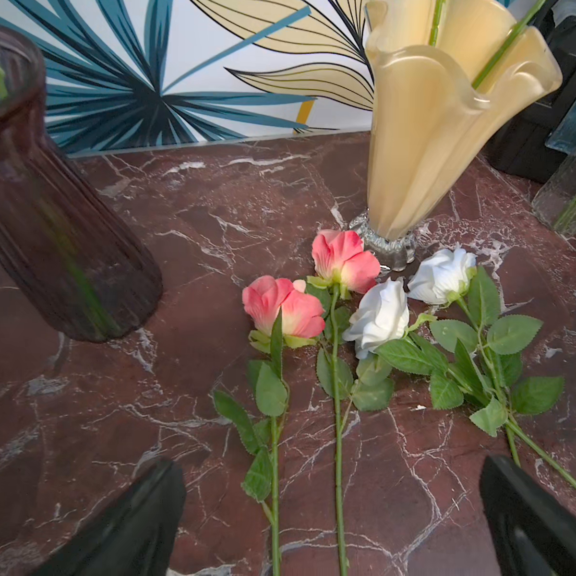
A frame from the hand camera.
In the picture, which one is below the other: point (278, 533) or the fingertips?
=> point (278, 533)
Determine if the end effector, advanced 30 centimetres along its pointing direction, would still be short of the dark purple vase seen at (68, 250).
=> no
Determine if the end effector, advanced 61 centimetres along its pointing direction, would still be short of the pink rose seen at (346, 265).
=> no
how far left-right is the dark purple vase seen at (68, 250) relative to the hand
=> 19.3 centimetres left
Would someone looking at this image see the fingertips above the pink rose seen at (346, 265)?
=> no
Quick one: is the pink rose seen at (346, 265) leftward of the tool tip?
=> no
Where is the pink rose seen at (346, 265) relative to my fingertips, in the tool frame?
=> 1.6 centimetres right, 5.0 centimetres down, 25.7 centimetres forward
